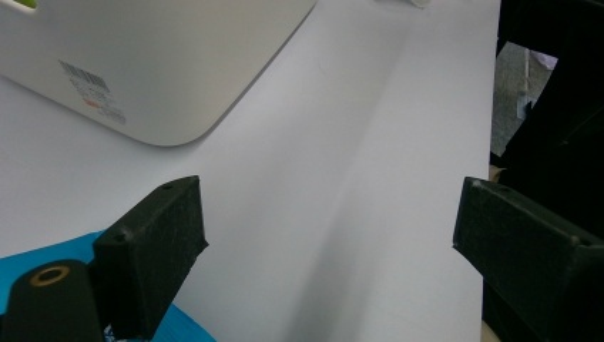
Input: How much distance separates the camera from the point at (373,292) in metres? Number only.
Output: 0.172
Input: Can you tell how far the point at (391,191) is from the camera in metres? Number only.
Output: 0.208
Input: Where along the depth axis is the point at (487,232), counting from the camera in metres? Number only.
Output: 0.084
Input: How far from the camera would you say the point at (261,93) is in metres? Number only.
Output: 0.236
Input: Tell me the distance from the camera to the point at (185,262). Answer in metres. Number only.
Output: 0.084
Input: Which is closer to where the photo was taken from, the point at (198,287) or the point at (490,22)?
Output: point at (198,287)
Input: In the actual world, the point at (487,232) is how far from the point at (198,287) in metres? Number only.
Output: 0.137
Input: What is the Euclidean distance between the point at (391,191) and the point at (373,292) in metres? Number only.
Output: 0.068
